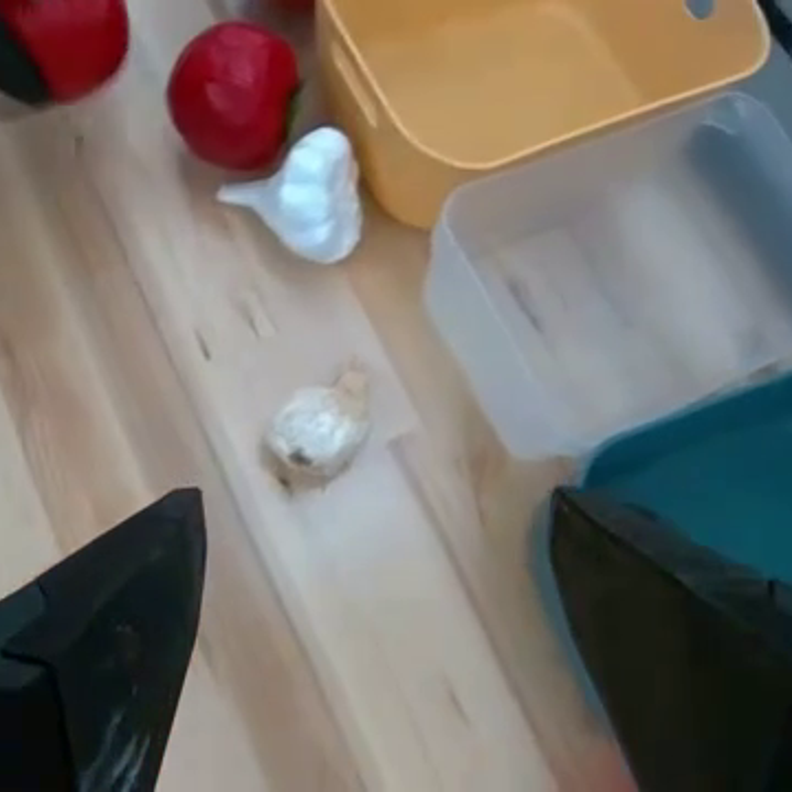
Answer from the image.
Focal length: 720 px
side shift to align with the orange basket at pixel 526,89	Right 111 mm
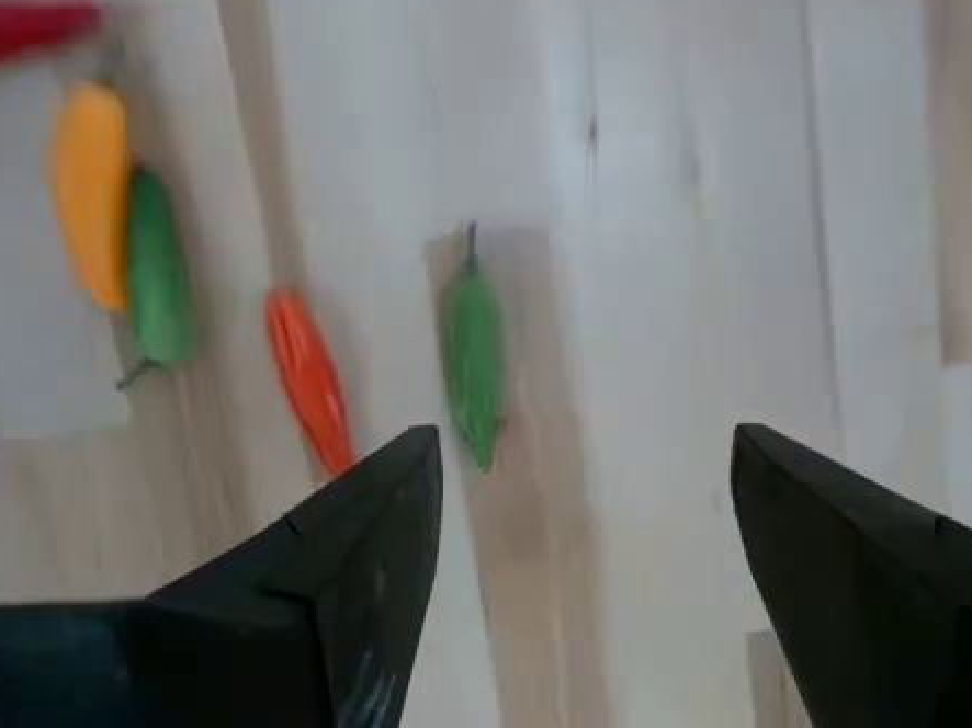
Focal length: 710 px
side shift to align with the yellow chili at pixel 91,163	Left 118 mm
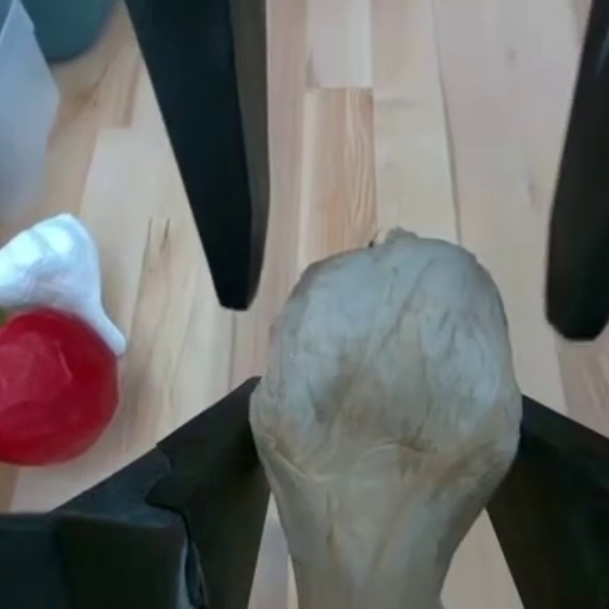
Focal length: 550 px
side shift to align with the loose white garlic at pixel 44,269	Left 138 mm
